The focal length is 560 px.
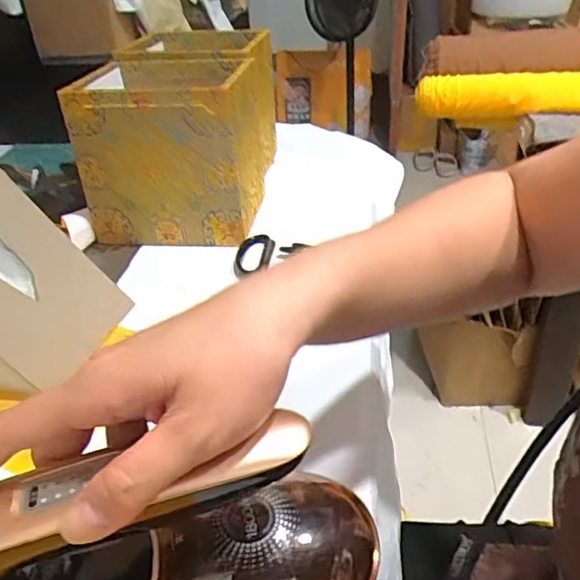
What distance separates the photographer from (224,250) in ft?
2.175

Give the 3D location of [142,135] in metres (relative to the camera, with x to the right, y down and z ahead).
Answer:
(-0.157, -0.164, 0.595)

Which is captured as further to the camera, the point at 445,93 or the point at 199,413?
the point at 445,93

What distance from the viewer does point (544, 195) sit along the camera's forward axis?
0.332 m

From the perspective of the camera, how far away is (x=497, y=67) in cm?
97.4

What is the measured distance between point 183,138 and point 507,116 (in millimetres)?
638

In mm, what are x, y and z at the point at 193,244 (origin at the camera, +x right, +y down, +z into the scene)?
(-115, -55, 667)

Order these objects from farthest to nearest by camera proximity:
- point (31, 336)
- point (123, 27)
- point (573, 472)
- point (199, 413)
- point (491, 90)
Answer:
point (123, 27)
point (491, 90)
point (31, 336)
point (573, 472)
point (199, 413)

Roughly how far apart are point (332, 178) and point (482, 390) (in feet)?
2.243

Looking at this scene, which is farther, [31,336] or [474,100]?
[474,100]

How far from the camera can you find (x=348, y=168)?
3.468 feet

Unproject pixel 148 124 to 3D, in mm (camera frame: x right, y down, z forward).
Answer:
(-148, -173, 585)

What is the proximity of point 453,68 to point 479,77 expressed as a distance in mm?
48

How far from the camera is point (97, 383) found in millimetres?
212

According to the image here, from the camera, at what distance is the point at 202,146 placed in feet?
1.943

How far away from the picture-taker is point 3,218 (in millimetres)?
498

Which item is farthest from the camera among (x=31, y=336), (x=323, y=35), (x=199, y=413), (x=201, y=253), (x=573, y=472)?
(x=323, y=35)

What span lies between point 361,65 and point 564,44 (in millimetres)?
1758

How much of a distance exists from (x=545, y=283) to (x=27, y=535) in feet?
1.065

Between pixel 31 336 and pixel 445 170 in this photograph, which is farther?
pixel 445 170

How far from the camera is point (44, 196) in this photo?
723 mm

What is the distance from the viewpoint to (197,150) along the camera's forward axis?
1.953 feet

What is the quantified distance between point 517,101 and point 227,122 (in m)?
0.607
